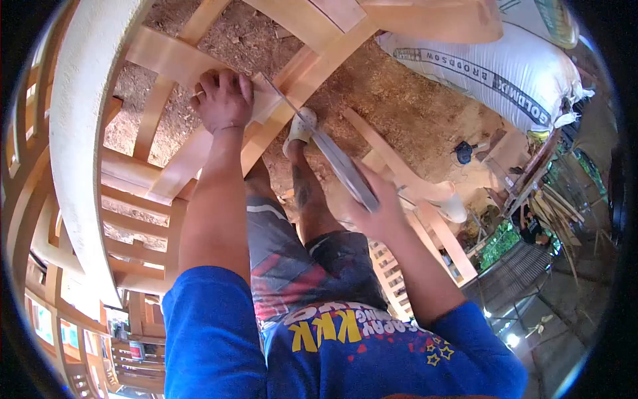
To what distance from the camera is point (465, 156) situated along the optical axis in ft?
4.844

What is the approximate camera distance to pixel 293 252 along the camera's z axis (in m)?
0.446

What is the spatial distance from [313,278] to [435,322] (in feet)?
0.943

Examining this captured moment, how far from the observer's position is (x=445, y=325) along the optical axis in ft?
0.903

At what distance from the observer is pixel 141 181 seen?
0.368 meters

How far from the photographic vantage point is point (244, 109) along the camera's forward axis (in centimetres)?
34.2

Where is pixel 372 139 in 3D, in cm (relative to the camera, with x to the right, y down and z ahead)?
(22.0, -21.4, 77.7)

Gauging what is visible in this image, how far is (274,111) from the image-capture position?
419 mm

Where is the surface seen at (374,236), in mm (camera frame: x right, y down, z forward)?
(87, 66, 299)

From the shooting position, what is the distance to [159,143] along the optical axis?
2.243ft

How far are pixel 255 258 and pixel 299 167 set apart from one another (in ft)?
1.621

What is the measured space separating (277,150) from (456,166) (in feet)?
6.134

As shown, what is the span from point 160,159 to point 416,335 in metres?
1.075

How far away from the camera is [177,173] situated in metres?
0.416

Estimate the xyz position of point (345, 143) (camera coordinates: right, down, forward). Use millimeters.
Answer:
(163, -283, 1126)

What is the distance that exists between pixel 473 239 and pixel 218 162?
618.5cm

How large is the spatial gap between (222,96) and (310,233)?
1.557 ft

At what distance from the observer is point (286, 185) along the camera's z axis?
1.179m
